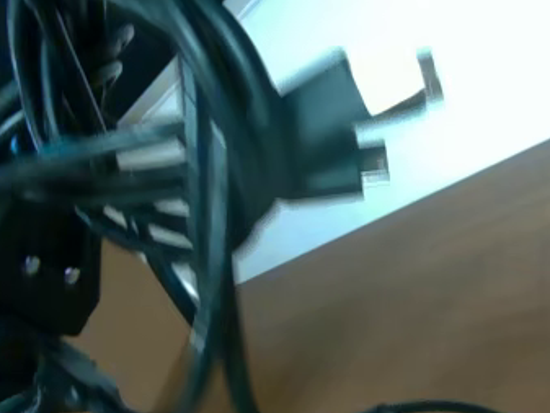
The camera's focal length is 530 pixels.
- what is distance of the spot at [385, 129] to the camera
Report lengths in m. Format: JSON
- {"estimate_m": 0.728}
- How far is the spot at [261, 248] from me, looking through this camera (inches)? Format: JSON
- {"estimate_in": 40.3}
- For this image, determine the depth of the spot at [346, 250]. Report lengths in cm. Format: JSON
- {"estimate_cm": 87.0}
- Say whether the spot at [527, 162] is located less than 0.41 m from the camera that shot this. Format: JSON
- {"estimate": false}
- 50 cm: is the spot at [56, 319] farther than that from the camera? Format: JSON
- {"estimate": false}
